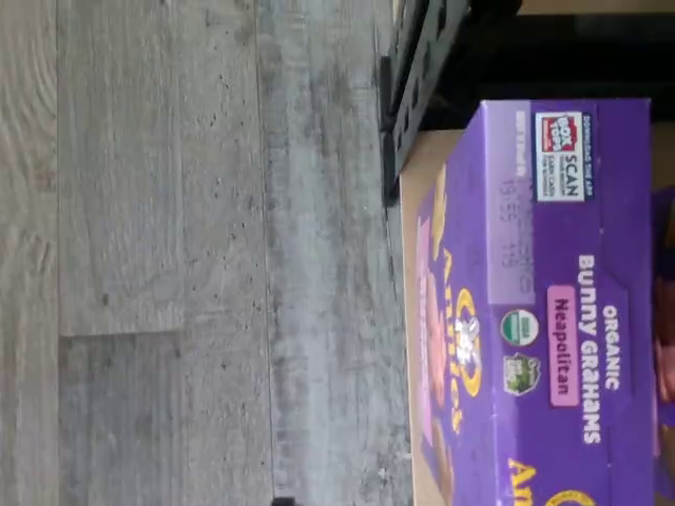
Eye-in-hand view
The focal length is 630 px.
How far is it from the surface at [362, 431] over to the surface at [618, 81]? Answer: 26.8 cm
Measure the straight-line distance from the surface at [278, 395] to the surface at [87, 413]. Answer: 12.9 cm
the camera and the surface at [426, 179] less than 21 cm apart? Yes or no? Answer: No
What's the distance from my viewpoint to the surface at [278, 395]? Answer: 43.7 cm
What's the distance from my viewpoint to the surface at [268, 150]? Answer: 45.4 cm
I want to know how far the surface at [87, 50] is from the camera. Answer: 45.8 cm
